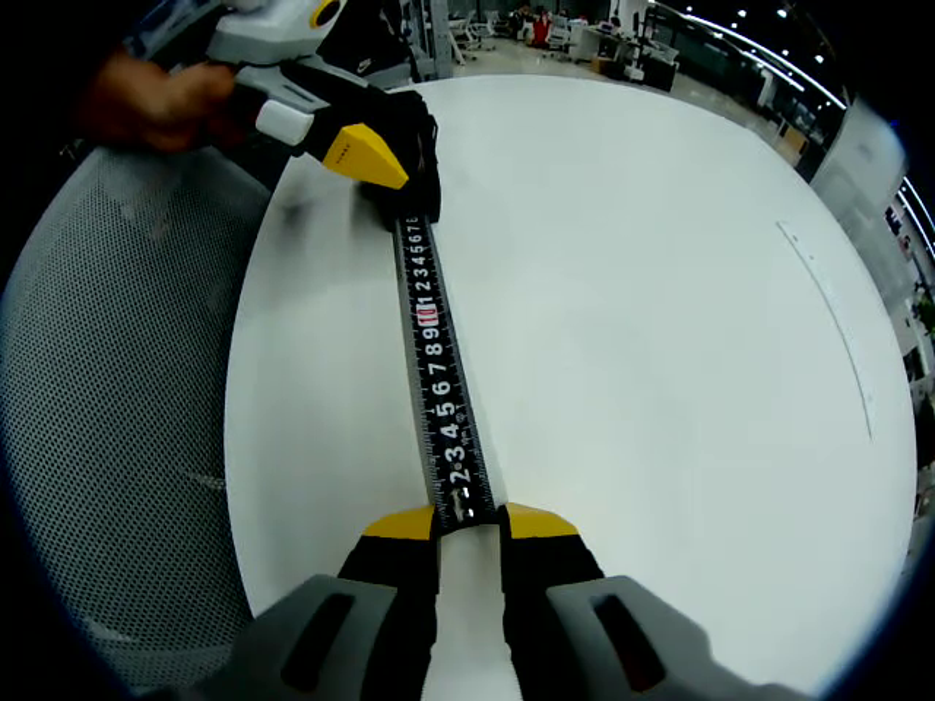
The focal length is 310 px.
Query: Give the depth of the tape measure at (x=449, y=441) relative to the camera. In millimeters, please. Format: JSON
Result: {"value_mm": 126}
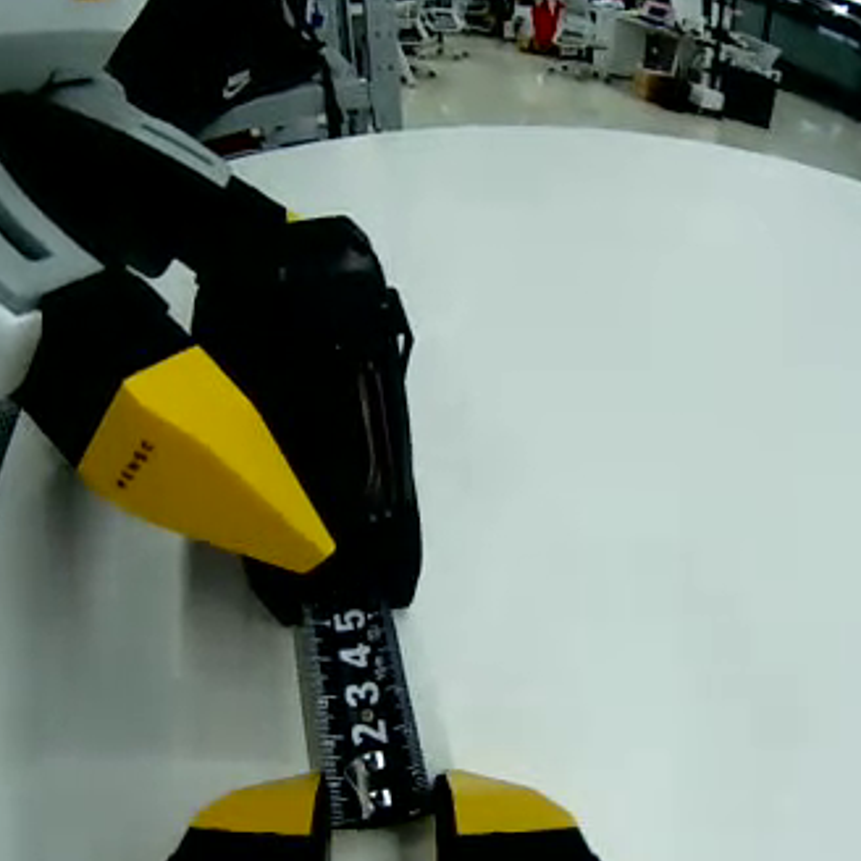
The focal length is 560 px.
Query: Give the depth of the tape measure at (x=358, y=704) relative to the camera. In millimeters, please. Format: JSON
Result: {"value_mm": 122}
